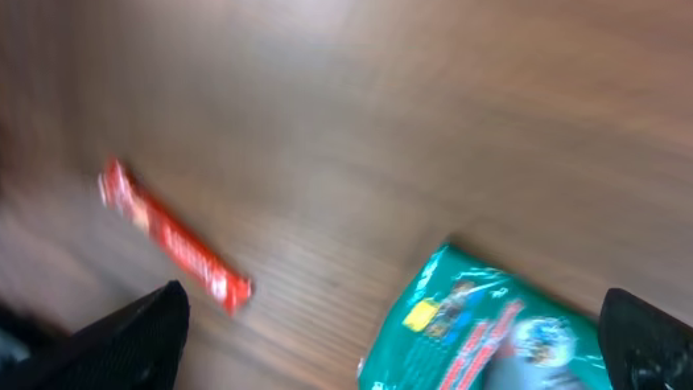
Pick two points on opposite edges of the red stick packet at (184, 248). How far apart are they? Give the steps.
Physical size ~ 16.5 cm
Endpoints: (102, 174), (244, 302)
Size in pixels = sqrt((244 - 102)**2 + (302 - 174)**2) = 191 px
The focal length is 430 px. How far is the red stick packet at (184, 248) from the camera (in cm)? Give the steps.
Depth = focal length * physical size / size in pixels = 430 * 16.5 / 191 = 37.1 cm
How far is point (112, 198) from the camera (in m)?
0.364
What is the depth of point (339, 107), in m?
0.282
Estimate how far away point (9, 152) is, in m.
0.398
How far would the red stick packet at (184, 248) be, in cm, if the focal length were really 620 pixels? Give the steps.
Depth = focal length * physical size / size in pixels = 620 * 16.5 / 191 = 53.6 cm
